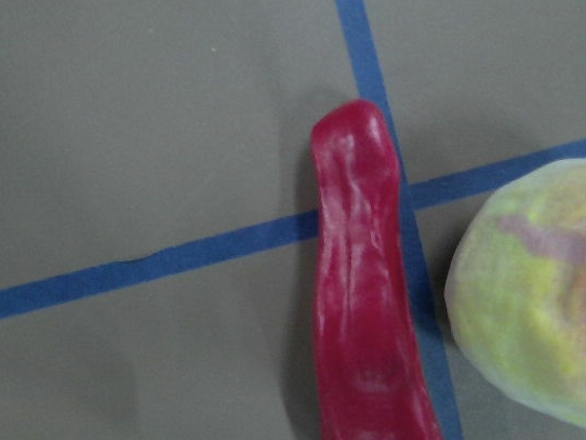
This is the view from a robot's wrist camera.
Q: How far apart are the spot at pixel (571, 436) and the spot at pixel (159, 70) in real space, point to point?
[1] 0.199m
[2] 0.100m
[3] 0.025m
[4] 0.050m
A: [1] 0.199m
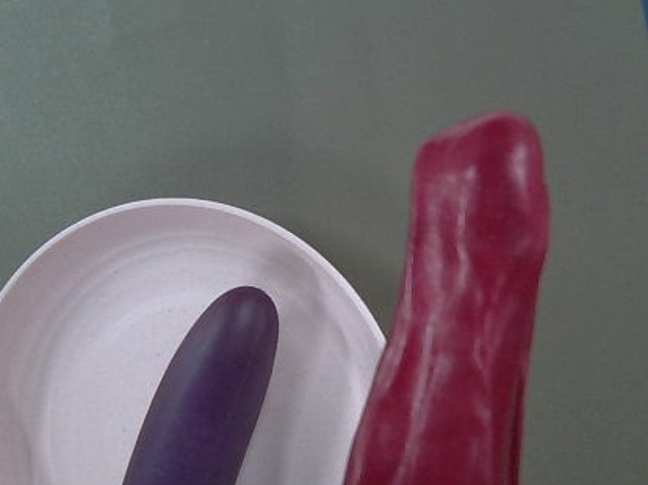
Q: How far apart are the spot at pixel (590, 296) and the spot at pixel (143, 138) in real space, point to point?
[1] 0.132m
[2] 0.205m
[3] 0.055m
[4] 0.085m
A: [2] 0.205m
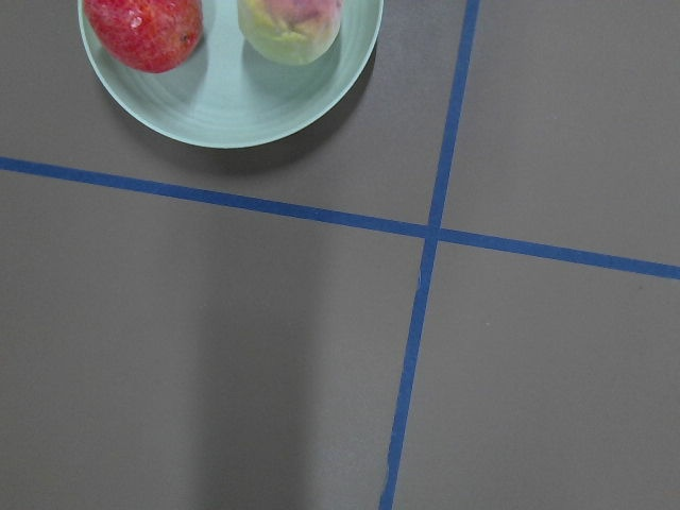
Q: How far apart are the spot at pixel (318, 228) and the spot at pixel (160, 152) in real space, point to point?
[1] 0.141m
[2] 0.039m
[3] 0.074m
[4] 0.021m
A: [1] 0.141m
